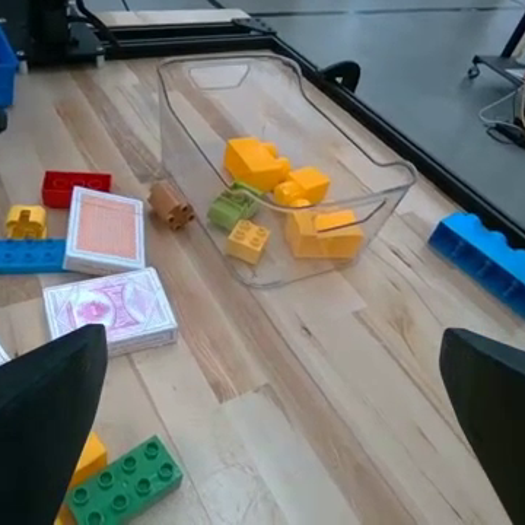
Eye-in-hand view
> Sideways move to line up with the blue brick @ column 521, row 283, please. (Unit: cm)
Right by 27.2 cm.
> Is 10 cm more than the distance from the fingertips to the small yellow brick @ column 247, row 241? Answer yes or no.
No.
> the depth at the blue brick @ column 521, row 283, in cm?
Approx. 46.3 cm.
